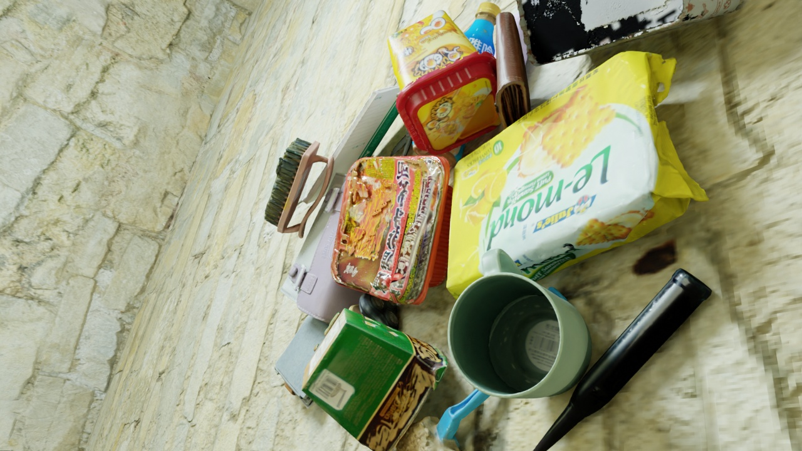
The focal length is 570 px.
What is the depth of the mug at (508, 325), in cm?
43.5
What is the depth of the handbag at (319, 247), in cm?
80.4
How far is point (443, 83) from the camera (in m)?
0.594
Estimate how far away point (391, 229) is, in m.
0.637
